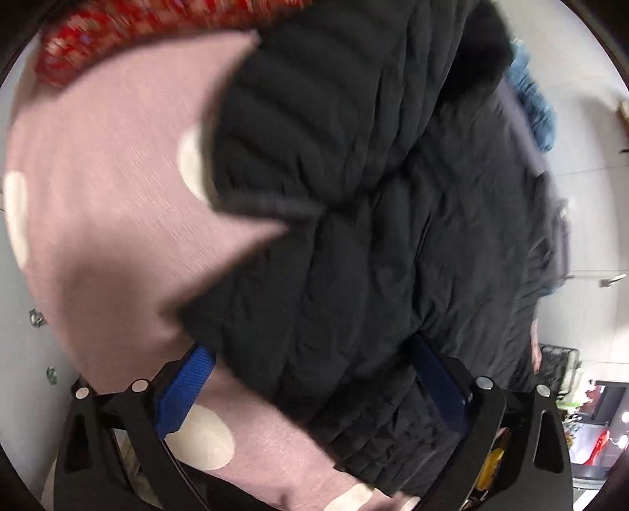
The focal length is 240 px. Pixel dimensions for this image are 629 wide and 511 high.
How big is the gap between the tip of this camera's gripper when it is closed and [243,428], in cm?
8.9

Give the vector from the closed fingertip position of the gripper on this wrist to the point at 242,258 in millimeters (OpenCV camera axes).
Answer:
(-41, -38, 7)

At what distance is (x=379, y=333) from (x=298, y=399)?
0.060 metres

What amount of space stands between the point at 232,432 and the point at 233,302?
0.096m

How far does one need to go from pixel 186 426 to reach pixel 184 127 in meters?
0.194

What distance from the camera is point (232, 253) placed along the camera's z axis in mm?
136

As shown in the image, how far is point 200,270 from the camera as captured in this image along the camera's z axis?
12.8 cm

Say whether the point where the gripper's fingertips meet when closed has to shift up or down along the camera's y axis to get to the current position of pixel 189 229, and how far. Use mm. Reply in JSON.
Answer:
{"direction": "up", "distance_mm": 55}

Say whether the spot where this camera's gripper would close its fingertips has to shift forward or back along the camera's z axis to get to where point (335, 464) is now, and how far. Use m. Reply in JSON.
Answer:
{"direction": "forward", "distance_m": 0.029}

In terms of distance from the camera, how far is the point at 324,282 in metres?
0.121

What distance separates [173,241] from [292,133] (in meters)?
0.087

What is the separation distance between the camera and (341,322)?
0.121 meters

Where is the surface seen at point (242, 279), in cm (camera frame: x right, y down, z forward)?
(-3.5, 0.7, 11.9)

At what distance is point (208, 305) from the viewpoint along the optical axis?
11.3cm

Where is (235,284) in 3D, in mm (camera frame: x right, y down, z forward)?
(-39, 10, 119)

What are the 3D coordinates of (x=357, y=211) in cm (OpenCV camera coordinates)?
(2.4, -2.8, 12.4)

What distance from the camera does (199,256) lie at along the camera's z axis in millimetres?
128

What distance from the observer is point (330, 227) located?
12.3 cm

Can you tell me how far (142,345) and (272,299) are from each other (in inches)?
3.36

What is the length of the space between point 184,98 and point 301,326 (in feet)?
0.550

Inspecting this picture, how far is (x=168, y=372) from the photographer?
0.253 ft

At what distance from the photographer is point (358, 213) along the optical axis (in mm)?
124
